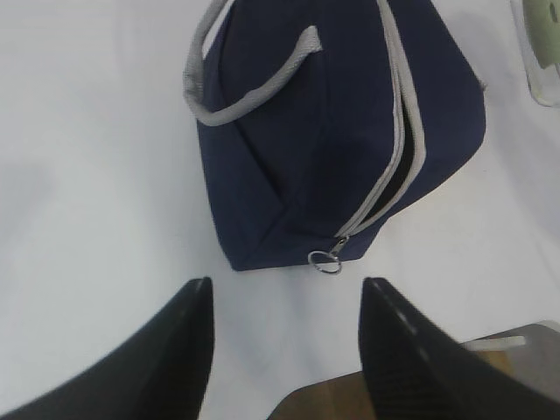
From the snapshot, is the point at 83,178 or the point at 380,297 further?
the point at 83,178

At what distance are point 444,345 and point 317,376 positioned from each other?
0.32m

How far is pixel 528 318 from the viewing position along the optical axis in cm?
48.1

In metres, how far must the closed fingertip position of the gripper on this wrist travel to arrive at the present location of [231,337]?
0.27

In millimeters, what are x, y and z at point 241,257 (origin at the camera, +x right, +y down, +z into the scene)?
(-32, 51, 355)

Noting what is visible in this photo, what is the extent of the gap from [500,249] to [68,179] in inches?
18.67

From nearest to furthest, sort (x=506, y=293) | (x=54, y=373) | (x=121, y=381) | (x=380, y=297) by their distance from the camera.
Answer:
(x=121, y=381), (x=380, y=297), (x=54, y=373), (x=506, y=293)

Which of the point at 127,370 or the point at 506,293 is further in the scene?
the point at 506,293

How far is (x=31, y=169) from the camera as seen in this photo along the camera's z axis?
386 millimetres

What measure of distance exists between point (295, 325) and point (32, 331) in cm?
21.1

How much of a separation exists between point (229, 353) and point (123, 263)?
0.387ft

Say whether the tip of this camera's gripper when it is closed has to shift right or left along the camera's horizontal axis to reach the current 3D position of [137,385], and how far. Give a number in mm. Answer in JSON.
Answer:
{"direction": "left", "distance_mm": 25}

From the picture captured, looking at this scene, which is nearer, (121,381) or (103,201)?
(121,381)

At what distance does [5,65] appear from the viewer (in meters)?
0.43

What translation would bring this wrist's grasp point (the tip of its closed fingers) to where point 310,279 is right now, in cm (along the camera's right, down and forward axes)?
(2.7, 5.0, 29.8)

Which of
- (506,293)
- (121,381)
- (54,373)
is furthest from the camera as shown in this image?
(506,293)

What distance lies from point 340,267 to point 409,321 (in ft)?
1.12

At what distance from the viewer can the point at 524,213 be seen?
554 millimetres

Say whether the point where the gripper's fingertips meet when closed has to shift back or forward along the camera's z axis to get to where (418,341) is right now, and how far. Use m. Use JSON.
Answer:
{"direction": "back", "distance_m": 0.037}

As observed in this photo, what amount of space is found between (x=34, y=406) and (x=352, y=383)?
36.2cm

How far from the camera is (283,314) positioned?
394 mm

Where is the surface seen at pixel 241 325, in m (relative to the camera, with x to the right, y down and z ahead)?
(-0.033, 0.113, 0.378)

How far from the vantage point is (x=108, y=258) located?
36.9 cm

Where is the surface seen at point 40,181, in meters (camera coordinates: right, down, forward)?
(-0.211, -0.013, 0.383)

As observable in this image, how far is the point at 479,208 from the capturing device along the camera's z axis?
0.54 meters

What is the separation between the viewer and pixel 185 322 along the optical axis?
91mm

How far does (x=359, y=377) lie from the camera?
15.31 inches
